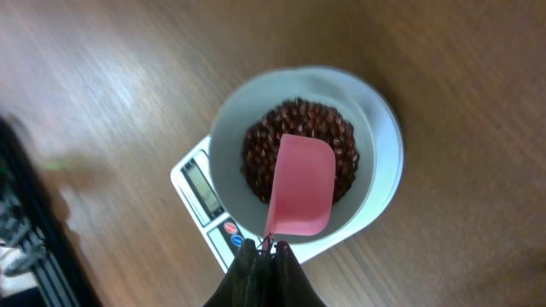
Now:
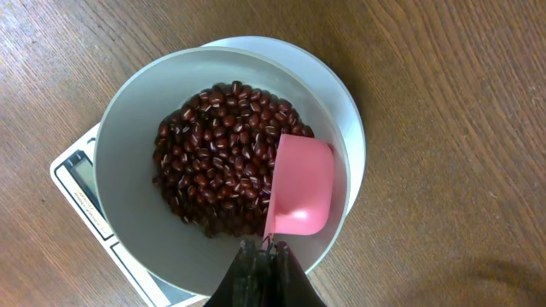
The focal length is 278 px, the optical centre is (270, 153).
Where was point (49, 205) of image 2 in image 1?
[166, 204]
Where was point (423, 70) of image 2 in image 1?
[449, 80]
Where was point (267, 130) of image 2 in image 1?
[320, 129]
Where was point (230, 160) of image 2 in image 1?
hidden
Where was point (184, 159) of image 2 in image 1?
[263, 154]
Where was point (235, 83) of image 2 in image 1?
[297, 100]
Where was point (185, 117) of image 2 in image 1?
[263, 125]
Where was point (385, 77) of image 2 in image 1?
[416, 89]
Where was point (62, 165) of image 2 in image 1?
[179, 171]
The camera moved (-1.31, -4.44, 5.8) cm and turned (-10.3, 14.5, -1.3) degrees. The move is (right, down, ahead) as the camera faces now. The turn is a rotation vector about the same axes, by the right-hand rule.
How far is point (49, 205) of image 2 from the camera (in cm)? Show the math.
In image 1: (166, 204)
Lens distortion: small
With the camera's turn undone = (166, 204) rotated by (10.3, -14.5, 1.3) degrees = (77, 153)
Parallax in y = 153 − 205 = -52 px
Pixels from centre = 153 − 153 = 0 px
Depth = (focal length × move down − pixels from centre × move ahead) ÷ parallax = (278 × (-4.44) − 0 × 5.8) ÷ (-52) = (-1234.32 − 0) ÷ (-52) = -1234.32 ÷ (-52) = 23.7 cm
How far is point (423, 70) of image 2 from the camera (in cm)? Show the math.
In image 1: (449, 80)
Lens distortion: small
With the camera's turn undone = (449, 80) rotated by (10.3, -14.5, 1.3) degrees = (371, 39)
Parallax in x = 371 − 423 = -52 px
Pixels from centre = 371 − 270 = 101 px
Depth = (focal length × move right − pixels from centre × move ahead) ÷ parallax = (278 × (-1.31) − 101 × 5.8) ÷ (-52) = (-364.18 − 585.8) ÷ (-52) = -949.98 ÷ (-52) = 18.3 cm
